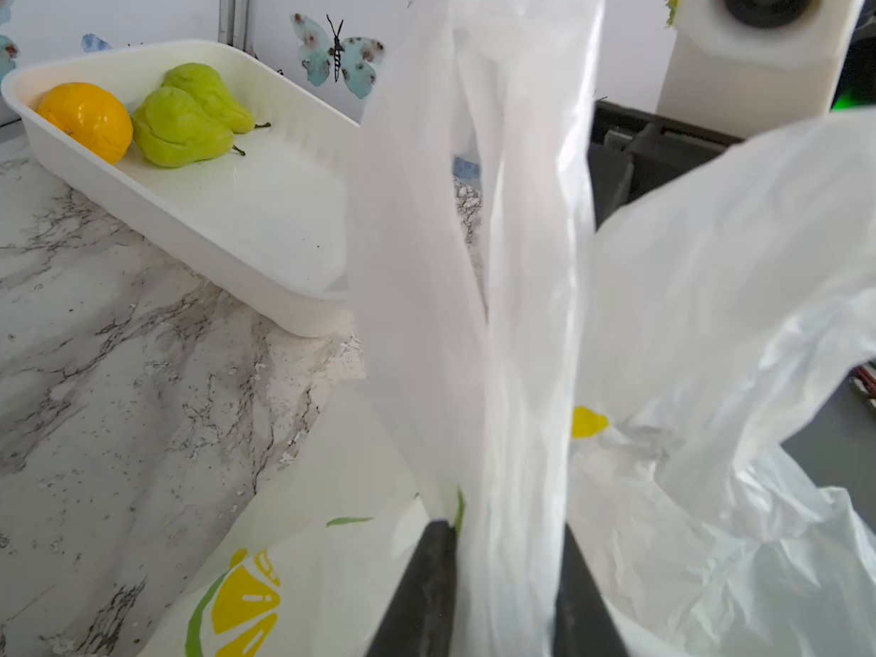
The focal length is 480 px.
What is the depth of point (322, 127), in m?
0.579
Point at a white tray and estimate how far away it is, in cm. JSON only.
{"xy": [249, 218], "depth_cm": 49.2}
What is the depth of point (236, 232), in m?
0.472
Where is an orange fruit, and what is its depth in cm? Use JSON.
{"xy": [82, 108], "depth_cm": 41.0}
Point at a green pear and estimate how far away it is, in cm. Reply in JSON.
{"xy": [177, 138], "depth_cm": 46.7}
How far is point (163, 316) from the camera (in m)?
0.387
